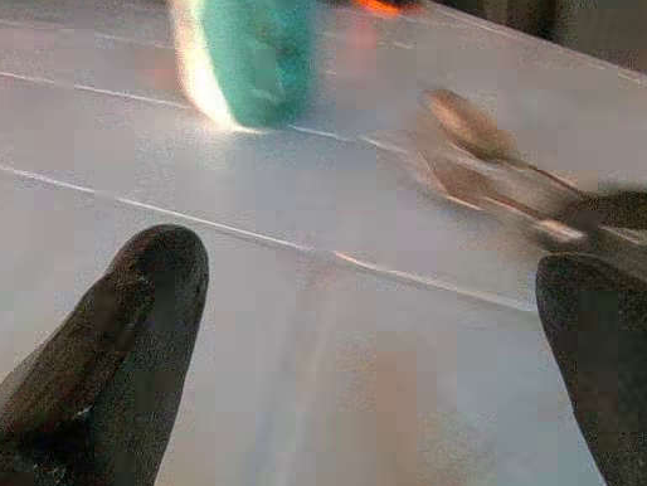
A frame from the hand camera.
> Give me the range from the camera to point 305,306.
0.182 metres
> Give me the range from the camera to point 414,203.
0.236 metres
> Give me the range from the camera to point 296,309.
0.181 metres
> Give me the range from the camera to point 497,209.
0.232 metres
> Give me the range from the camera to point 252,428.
0.143 metres
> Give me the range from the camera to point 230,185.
0.244 metres
